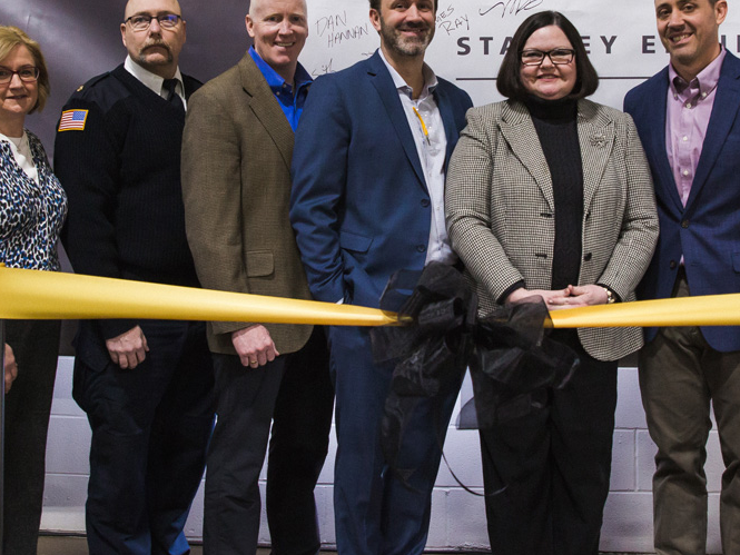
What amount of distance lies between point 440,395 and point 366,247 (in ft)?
1.45

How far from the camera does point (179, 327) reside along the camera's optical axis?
2647mm

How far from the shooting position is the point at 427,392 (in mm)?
2048

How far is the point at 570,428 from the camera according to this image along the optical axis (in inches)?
86.7

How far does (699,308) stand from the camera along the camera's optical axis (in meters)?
1.87

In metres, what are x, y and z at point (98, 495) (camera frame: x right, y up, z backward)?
(-0.73, -0.59, -2.60)

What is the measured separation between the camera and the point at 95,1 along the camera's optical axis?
3.12m

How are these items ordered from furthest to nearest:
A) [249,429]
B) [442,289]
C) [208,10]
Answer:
[208,10], [249,429], [442,289]

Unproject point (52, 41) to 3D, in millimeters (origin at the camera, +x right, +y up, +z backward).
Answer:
(-1035, 779, -3153)

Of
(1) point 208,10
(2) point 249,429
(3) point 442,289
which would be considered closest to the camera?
(3) point 442,289

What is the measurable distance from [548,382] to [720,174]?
0.73 metres

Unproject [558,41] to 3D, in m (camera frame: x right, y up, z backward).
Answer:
(0.48, 0.60, -2.29)

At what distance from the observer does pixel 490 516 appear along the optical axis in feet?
7.39

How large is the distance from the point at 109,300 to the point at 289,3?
1016 mm

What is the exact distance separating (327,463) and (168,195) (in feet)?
4.07

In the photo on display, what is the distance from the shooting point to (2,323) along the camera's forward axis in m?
2.08

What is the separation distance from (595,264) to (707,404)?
530 millimetres

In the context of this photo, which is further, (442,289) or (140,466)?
(140,466)

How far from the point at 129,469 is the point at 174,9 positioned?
131cm

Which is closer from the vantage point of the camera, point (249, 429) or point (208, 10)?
point (249, 429)

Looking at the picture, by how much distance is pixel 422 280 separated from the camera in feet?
6.64

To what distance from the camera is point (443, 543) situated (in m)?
3.24
